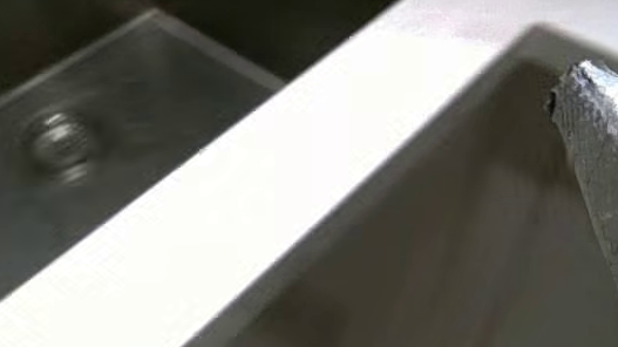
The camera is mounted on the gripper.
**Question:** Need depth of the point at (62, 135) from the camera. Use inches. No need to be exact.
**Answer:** 33 inches.

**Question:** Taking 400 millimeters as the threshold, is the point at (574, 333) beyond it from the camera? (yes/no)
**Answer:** Yes.

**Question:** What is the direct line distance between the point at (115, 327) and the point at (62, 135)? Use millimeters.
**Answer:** 466 millimeters.

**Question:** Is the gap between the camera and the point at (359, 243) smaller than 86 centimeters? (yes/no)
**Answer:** Yes.

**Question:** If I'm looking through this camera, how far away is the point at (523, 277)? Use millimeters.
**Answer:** 868 millimeters.

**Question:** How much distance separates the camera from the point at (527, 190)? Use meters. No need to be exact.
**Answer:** 0.78 meters.

